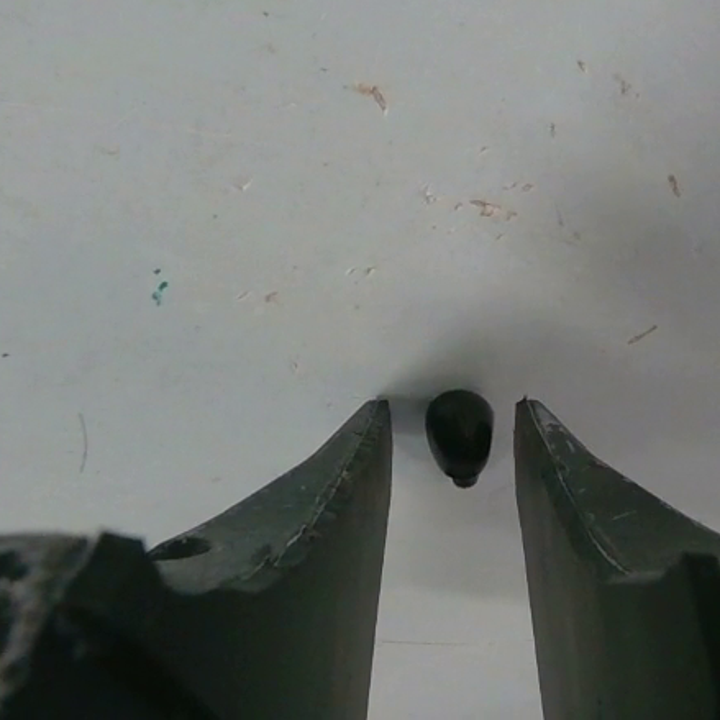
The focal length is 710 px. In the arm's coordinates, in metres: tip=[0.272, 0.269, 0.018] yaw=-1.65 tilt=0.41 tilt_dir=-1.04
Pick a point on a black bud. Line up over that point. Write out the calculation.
Black bud: pixel (460, 417)
Where the gripper would land: (451, 410)
Error right in the image ≈ 0.001 m
Error up in the image ≈ -0.001 m
Image right, in the arm's axes = (cos(yaw), sin(yaw)) = (cos(-1.65), sin(-1.65)) = (-0.079, -0.997)
Image up, in the arm's axes = (-sin(yaw), cos(yaw)) = (0.997, -0.079)
Move = error right · image right + error up · image up = 0.001 · (-0.079, -0.997) + (-0.001) · (0.997, -0.079) = (-0.001, -0.001) m
New position = tip + move = (0.272, 0.269) + (-0.001, -0.001) = (0.271, 0.268) m
Distance to move = √((-0.001)² + (-0.001)²) = 0.001 m
Lined up to begin with (within 0.02 m)? 0.001 < 0.02, so yes
